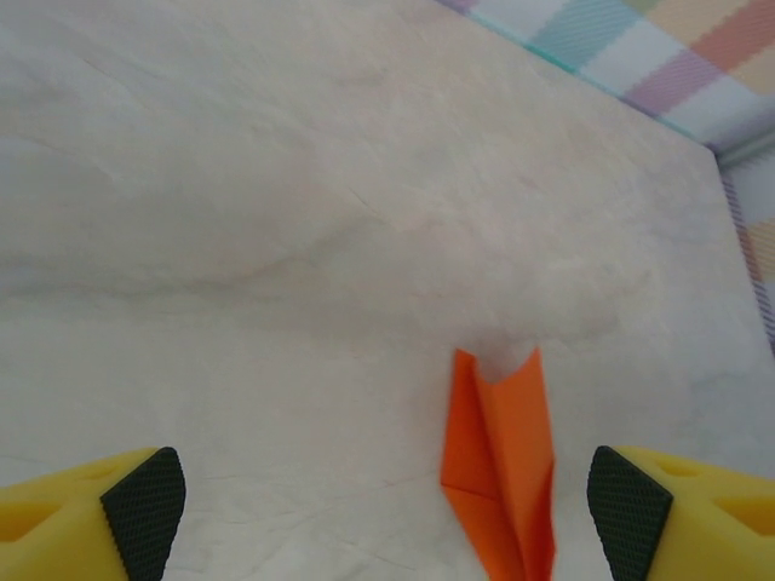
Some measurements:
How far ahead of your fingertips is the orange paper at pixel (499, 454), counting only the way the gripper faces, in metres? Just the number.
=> 0.162
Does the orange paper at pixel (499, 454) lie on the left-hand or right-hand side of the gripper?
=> right
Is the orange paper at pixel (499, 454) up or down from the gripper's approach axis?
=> down
